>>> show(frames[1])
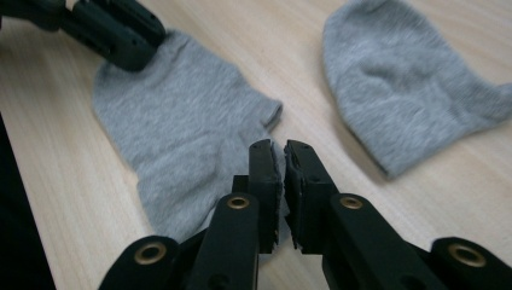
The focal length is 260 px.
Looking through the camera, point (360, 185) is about 13 centimeters away.
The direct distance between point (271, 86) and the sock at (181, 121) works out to 6 centimeters.
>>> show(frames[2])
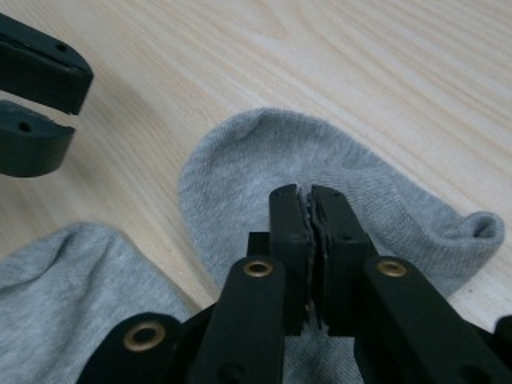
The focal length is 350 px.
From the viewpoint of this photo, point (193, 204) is 10 centimeters away.
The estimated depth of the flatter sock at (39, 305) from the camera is 12 centimeters.
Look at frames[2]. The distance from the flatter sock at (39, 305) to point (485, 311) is 15 centimeters.
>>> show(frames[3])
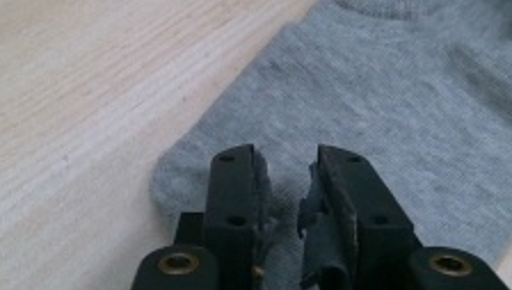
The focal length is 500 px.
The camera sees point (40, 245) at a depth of 11 centimeters.
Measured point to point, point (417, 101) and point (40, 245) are 10 centimeters apart.
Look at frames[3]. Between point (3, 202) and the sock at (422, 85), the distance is 11 centimeters.
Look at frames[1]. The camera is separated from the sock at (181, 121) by 14 centimeters.
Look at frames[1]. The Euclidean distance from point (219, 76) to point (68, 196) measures 10 centimeters.
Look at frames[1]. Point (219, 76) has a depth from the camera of 15 centimeters.
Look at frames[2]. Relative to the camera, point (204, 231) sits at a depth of 10 centimeters.
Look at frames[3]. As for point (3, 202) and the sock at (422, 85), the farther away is the sock at (422, 85).
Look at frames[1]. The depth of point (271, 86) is 16 centimeters.
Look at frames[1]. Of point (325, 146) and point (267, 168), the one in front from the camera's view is point (267, 168).
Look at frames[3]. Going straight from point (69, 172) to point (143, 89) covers 3 centimeters.
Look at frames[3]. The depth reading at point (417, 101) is 14 centimeters.
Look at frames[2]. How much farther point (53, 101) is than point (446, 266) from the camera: 3 centimeters.
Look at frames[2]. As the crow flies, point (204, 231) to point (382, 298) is 6 centimeters.
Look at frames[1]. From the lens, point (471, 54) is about 16 centimeters away.
